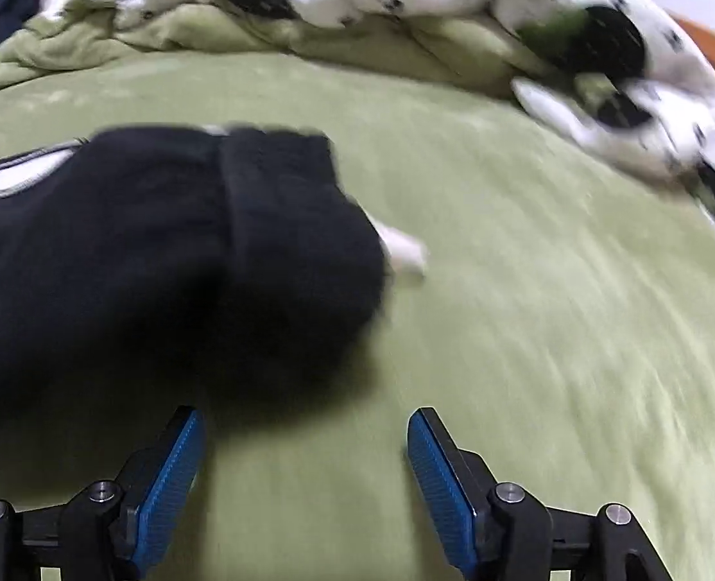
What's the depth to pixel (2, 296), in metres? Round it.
0.08 m
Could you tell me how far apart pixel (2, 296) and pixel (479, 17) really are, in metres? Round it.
0.62 m
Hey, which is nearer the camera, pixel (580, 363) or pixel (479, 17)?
Pixel (580, 363)
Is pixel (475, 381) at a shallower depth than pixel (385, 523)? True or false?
False
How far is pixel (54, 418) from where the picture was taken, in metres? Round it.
0.12 m
